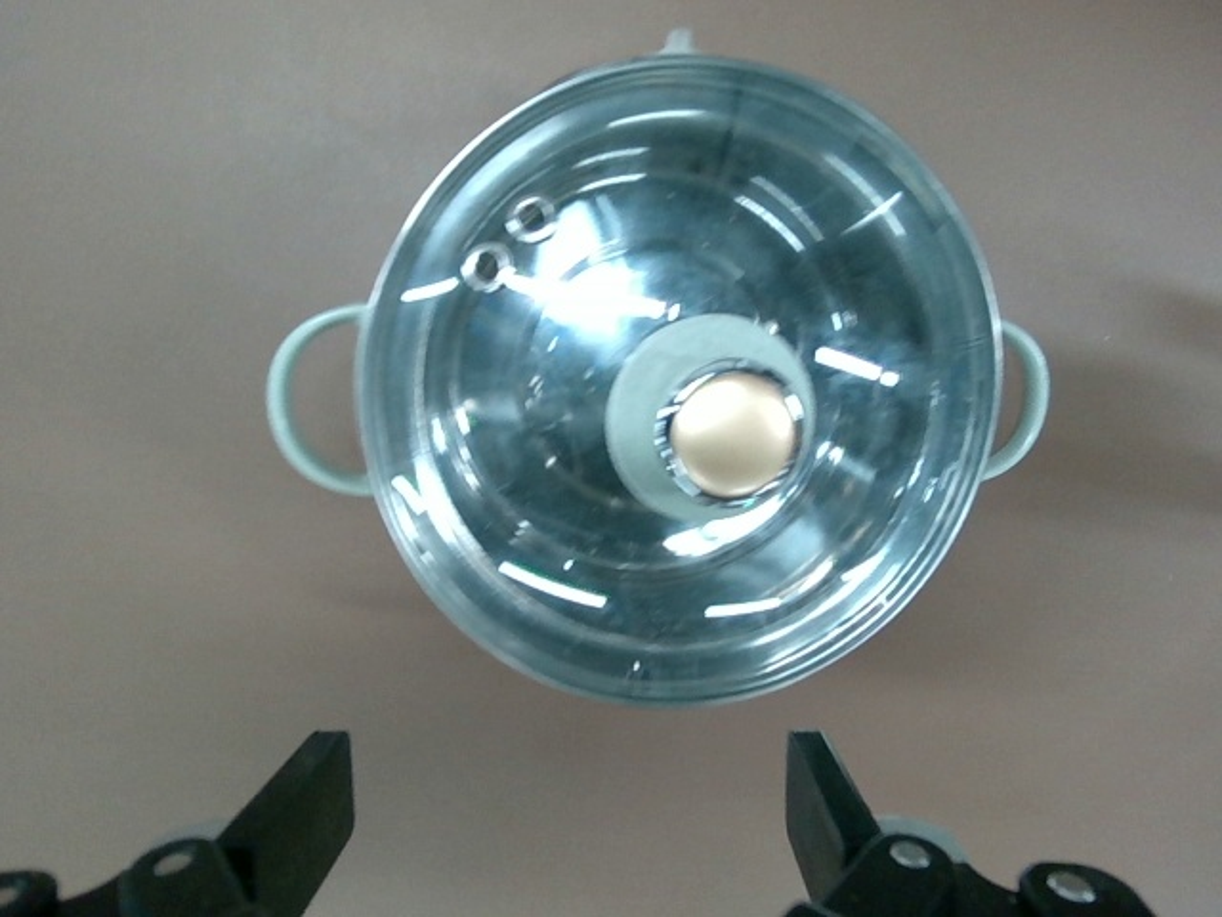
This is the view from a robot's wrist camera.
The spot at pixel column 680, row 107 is 12 cm above the table.
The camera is 40 cm above the table.
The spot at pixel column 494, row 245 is 12 cm above the table.
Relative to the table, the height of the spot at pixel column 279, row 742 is 0 cm.
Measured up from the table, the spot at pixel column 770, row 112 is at 12 cm.
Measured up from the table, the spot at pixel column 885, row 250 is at 11 cm.
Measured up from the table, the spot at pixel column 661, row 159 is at 11 cm.
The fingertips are 25 cm off the table.
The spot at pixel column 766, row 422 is 19 cm above the table.
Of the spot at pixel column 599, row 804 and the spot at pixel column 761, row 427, the spot at pixel column 599, row 804 is lower.
